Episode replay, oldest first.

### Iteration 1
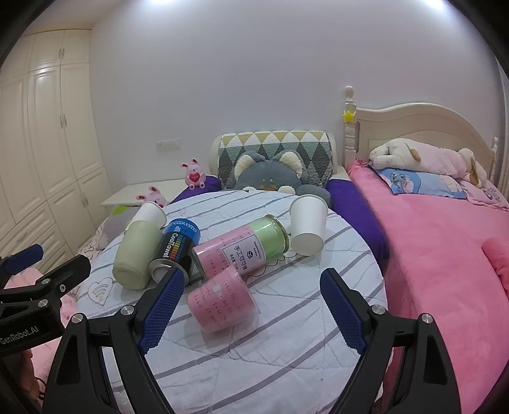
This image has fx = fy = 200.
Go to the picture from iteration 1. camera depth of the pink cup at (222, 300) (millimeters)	187
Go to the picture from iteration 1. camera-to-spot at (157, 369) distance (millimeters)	153

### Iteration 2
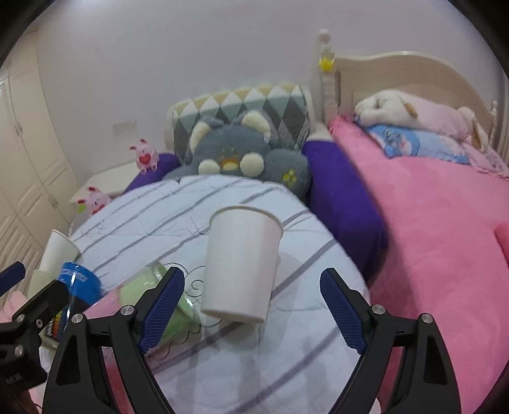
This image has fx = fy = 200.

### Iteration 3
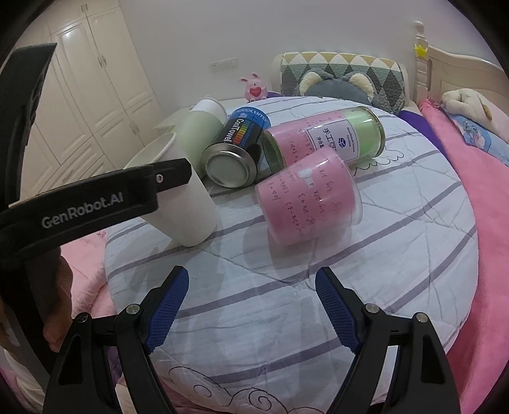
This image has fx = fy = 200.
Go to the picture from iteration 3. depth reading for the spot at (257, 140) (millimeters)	207
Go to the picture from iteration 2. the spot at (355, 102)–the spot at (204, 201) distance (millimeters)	971

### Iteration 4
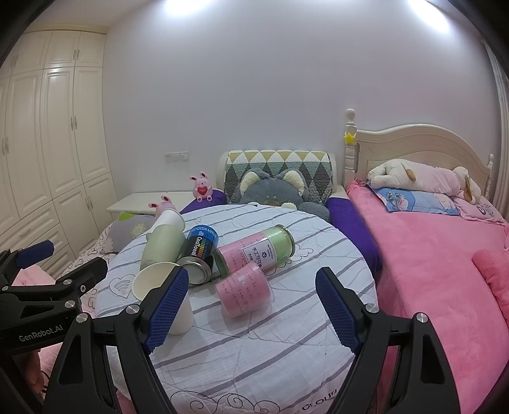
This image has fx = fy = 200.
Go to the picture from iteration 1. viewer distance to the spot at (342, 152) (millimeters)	1093
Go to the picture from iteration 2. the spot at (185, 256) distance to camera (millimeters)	221
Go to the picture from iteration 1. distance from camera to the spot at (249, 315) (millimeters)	198
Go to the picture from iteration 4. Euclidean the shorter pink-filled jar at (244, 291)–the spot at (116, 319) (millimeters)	191
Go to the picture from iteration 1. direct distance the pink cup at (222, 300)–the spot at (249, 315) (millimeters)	39
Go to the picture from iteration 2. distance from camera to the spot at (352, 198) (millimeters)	446
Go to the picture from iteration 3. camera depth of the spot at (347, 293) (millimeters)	82
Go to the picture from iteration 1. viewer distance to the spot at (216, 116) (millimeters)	1153
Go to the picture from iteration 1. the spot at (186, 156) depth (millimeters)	1359
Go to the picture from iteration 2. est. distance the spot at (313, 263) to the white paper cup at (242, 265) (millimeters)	85
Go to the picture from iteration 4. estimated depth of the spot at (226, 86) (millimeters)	1096
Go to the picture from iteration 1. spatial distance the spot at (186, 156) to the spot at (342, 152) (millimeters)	1095
